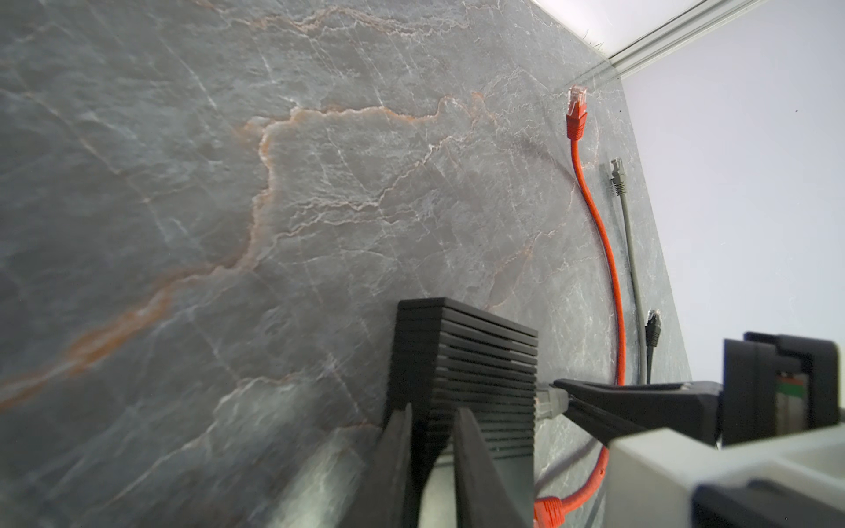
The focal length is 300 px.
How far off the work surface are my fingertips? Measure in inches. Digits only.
1.0
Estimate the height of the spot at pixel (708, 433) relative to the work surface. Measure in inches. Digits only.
3.2
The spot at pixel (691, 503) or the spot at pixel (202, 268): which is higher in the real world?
spot at pixel (691, 503)
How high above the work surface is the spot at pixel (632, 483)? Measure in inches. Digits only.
2.9
